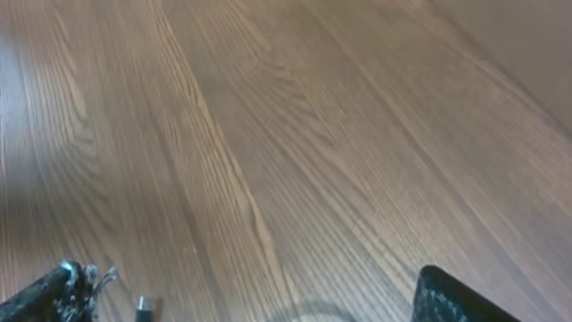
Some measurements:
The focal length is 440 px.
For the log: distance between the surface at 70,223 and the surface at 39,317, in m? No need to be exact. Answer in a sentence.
The 3D distance between the surface at 70,223 and the surface at 39,317 comes to 0.50 m.
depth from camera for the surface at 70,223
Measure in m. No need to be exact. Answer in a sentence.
Relative to the camera, the surface at 70,223 sits at a depth of 0.51 m.
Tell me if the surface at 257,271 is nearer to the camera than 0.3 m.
no
